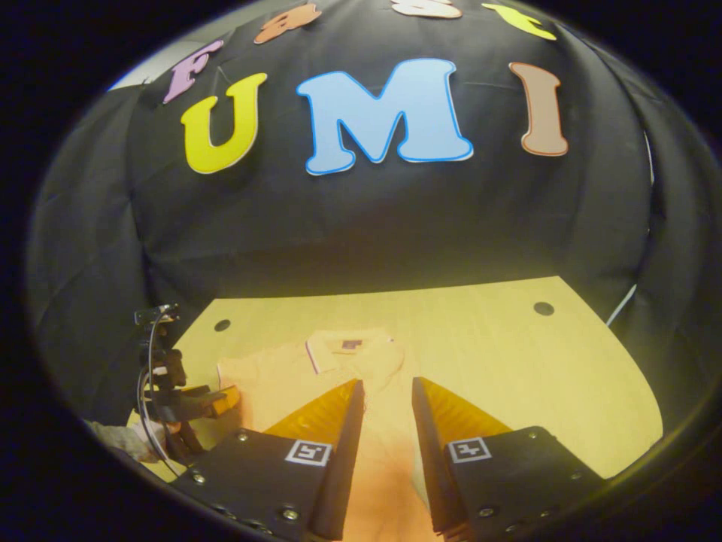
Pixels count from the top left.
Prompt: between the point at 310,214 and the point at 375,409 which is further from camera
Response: the point at 310,214

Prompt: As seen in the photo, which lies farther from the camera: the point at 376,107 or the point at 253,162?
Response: the point at 253,162

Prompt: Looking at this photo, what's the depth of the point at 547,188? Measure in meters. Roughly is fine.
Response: 0.42 m

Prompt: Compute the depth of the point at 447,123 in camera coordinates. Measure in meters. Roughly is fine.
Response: 0.39 m

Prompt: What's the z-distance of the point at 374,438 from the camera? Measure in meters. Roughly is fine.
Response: 0.27 m

